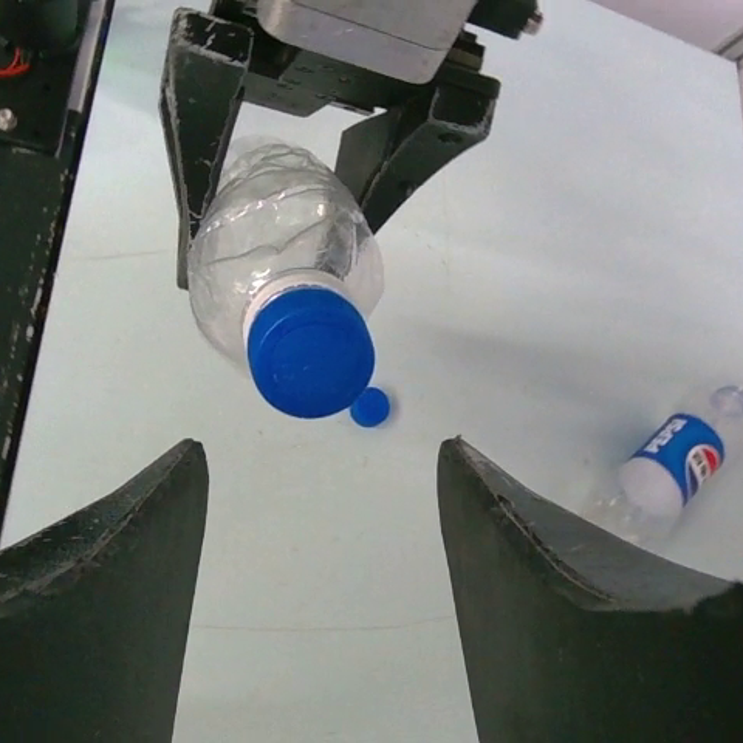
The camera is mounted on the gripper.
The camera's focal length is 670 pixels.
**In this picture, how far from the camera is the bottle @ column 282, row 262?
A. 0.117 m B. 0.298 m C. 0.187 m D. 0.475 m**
C

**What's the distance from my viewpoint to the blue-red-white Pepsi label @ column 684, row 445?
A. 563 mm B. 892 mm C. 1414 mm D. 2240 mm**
A

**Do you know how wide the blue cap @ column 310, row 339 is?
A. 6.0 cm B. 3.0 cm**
B

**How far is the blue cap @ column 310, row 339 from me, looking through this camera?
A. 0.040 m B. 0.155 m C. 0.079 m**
B

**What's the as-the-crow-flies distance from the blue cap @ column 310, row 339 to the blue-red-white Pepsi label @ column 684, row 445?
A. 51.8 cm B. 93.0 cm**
A

